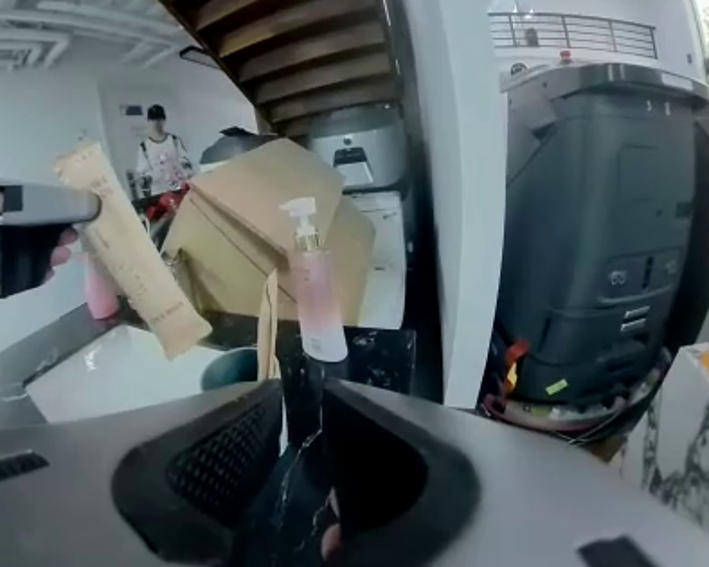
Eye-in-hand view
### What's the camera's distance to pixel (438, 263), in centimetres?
Approximately 138.2 cm

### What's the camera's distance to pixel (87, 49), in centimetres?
Approximately 115.5 cm

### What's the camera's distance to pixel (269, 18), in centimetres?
Approximately 123.5 cm

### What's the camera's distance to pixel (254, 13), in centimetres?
Approximately 116.0 cm

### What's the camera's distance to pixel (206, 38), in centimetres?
Approximately 122.9 cm

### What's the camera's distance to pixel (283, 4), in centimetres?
Approximately 114.7 cm

